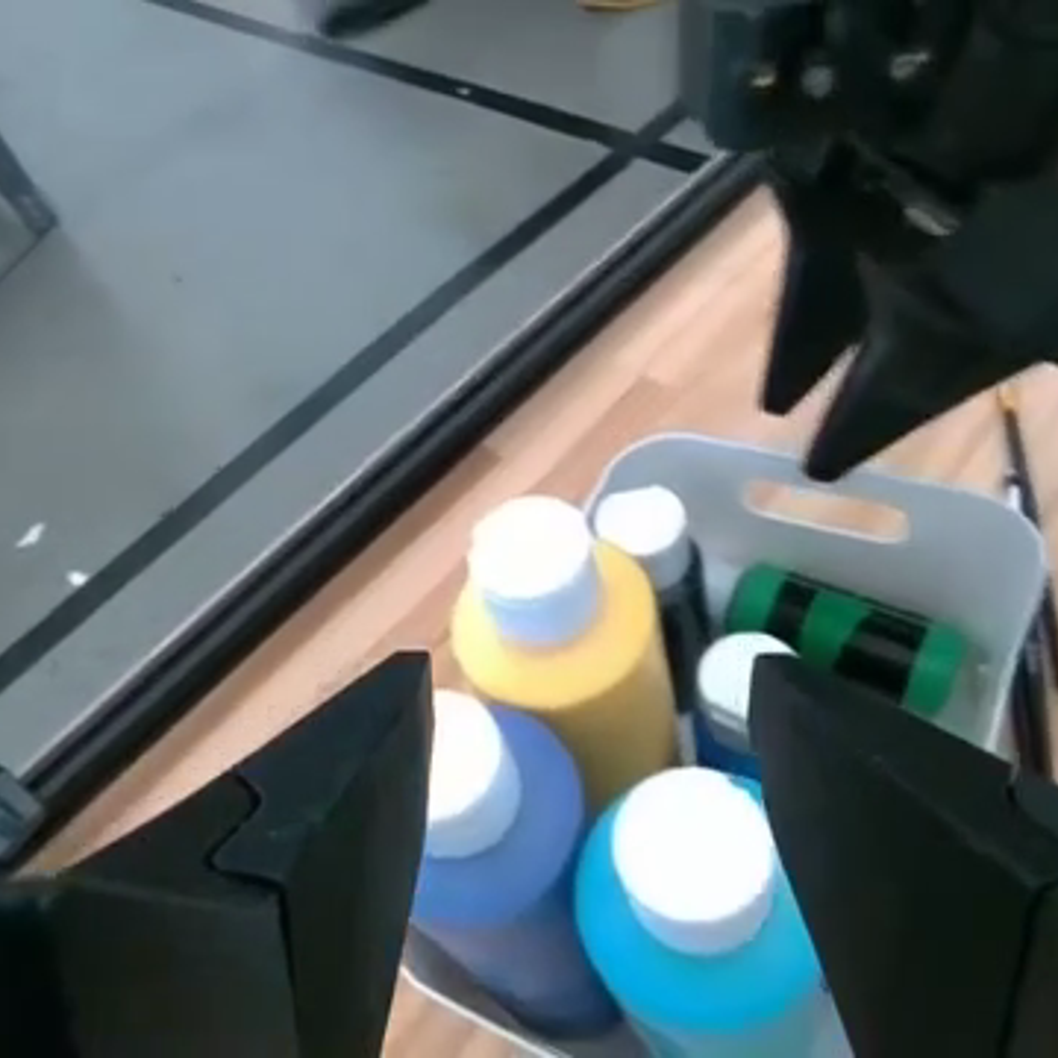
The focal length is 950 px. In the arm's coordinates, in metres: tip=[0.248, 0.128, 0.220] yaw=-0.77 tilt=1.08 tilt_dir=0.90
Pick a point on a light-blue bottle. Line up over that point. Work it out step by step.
Light-blue bottle: at (695, 894)
Where the gripper would land: (652, 935)
Gap right in the picture ≈ 0.009 m
Gap up in the picture ≈ 0.004 m
Picture right, in the arm's axes = (cos(yaw), sin(yaw)) = (cos(-0.77), sin(-0.77)) = (0.718, -0.696)
Picture up, in the arm's axes = (-sin(yaw), cos(yaw)) = (0.696, 0.718)
Move = gap right × picture right + gap up × picture up = 0.009 × (0.718, -0.696) + 0.004 × (0.696, 0.718) = (0.009, -0.003) m
Target = tip + move = (0.248, 0.128) + (0.009, -0.003) = (0.257, 0.125) m
Distance to move = √(0.009² + (-0.003)²) = 0.009 m
Lined up before the move (within 0.02 m)? 0.009 < 0.02, so yes
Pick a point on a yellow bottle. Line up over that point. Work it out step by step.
Yellow bottle: at (562, 662)
Where the gripper would land: (652, 935)
Gap right in the picture ≈ -0.014 m
Gap up in the picture ≈ 0.062 m
Picture right, in the arm's axes = (cos(yaw), sin(yaw)) = (cos(-0.77), sin(-0.77)) = (0.718, -0.696)
Picture up, in the arm's axes = (-sin(yaw), cos(yaw)) = (0.696, 0.718)
Move = gap right × picture right + gap up × picture up = -0.014 × (0.718, -0.696) + 0.062 × (0.696, 0.718) = (0.033, 0.054) m
Target = tip + move = (0.248, 0.128) + (0.033, 0.054) = (0.281, 0.182) m
Distance to move = √(0.033² + 0.054²) = 0.063 m
Lined up before the move (within 0.02 m)? 0.063 ≥ 0.02, so no
